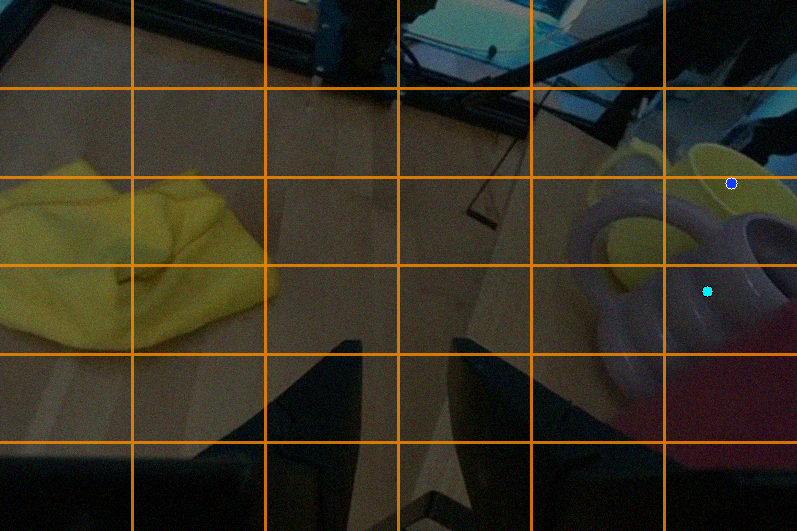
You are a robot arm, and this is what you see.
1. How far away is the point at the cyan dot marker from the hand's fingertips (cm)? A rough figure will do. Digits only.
21
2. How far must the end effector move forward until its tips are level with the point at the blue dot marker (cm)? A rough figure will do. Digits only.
24
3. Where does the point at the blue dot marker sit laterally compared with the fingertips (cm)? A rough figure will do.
right by 24
